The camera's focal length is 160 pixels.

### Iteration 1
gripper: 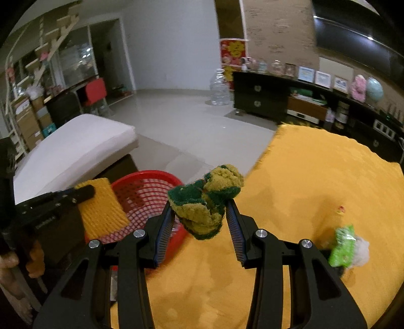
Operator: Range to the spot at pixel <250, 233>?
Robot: 3.1 inches
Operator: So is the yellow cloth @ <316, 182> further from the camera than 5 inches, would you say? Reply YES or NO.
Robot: YES
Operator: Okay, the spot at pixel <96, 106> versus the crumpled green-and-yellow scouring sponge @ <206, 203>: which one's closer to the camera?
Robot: The crumpled green-and-yellow scouring sponge @ <206, 203>
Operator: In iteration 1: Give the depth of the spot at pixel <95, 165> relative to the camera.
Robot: 16.1 inches

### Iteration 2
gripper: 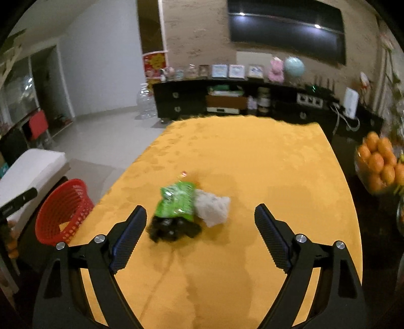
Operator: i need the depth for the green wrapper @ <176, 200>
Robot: 8.3 inches
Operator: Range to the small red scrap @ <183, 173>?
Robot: 12.9 inches
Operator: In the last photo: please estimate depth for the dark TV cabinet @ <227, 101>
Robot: 49.2 inches
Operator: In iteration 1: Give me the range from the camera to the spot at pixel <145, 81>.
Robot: 108.7 inches
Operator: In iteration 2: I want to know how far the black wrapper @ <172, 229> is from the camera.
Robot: 7.6 inches
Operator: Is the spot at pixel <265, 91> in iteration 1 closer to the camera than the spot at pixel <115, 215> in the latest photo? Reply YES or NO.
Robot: NO
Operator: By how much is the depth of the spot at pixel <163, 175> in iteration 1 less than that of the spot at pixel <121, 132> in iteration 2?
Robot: 49.8 inches
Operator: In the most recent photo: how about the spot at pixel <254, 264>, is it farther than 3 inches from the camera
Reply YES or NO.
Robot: YES
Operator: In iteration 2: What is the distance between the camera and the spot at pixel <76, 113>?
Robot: 99.3 inches
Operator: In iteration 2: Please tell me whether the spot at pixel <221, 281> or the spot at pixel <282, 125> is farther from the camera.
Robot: The spot at pixel <282, 125>
